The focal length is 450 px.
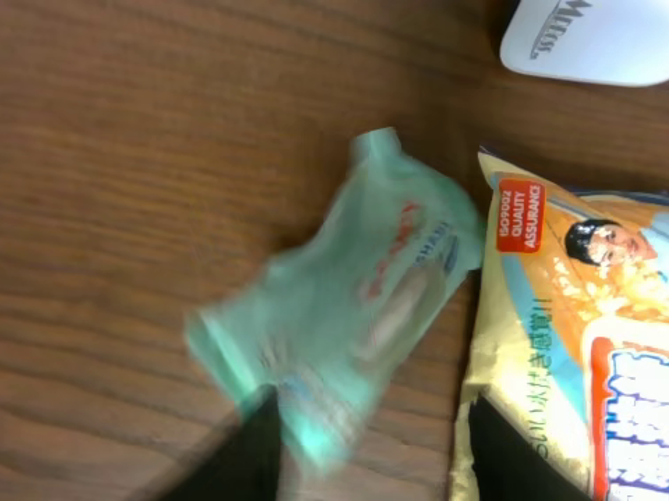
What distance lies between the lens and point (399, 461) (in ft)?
0.61

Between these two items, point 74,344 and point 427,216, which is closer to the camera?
point 427,216

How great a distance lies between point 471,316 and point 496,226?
0.05m

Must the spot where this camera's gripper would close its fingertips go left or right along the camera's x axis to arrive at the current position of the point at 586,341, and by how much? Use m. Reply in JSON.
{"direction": "right", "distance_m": 0.081}

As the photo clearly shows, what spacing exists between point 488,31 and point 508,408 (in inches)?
6.69

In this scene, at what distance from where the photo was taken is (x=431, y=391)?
19.1 cm

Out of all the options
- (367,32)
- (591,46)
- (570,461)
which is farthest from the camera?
(367,32)

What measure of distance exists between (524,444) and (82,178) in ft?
0.65

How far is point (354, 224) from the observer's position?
0.16 metres

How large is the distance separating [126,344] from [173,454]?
0.159 feet

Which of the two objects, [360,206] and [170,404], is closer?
[360,206]

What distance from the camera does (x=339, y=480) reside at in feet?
0.61

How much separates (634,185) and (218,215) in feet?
0.63

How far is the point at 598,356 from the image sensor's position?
15.0cm

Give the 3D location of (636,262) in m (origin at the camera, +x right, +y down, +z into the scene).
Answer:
(0.104, 0.004, 0.147)

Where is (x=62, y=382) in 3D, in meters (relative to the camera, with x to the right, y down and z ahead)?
(-0.109, 0.053, 0.190)

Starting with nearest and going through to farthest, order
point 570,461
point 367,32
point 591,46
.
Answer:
point 570,461
point 591,46
point 367,32

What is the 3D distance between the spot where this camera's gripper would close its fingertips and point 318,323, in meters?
0.06

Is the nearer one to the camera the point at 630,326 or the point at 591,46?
the point at 630,326

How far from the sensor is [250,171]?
0.20 metres

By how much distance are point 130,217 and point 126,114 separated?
4.5cm

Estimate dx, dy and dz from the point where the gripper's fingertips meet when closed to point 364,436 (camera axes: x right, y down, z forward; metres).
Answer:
(0.006, 0.044, 0.093)

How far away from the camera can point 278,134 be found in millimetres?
202

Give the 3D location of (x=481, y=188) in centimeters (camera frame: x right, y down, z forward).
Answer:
(6.7, -2.8, 20.1)

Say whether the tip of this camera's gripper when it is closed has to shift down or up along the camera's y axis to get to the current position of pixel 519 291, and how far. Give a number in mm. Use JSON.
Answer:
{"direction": "up", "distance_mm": 19}

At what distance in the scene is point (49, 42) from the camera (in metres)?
0.20

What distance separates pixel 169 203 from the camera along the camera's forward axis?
198 millimetres
